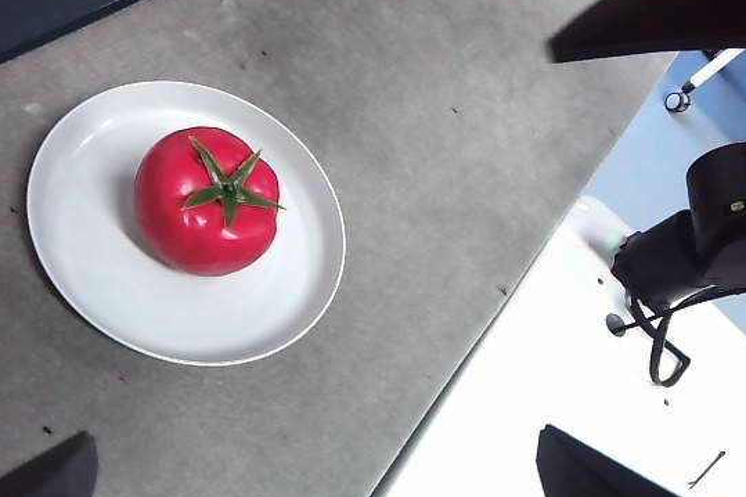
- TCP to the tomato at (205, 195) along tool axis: 22.7 centimetres
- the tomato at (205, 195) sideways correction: left by 6.1 centimetres
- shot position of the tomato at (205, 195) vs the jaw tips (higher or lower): higher
